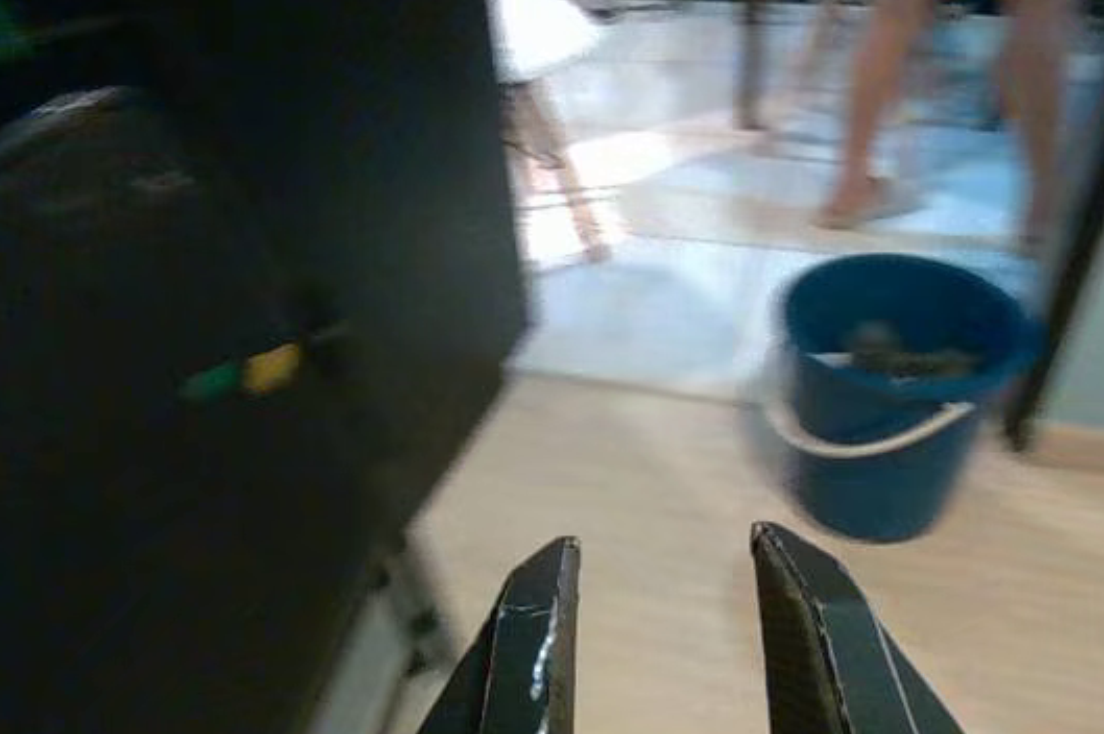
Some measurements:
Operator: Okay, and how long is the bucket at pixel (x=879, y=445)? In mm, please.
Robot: ~334 mm
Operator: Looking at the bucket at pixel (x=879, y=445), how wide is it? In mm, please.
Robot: ~233 mm
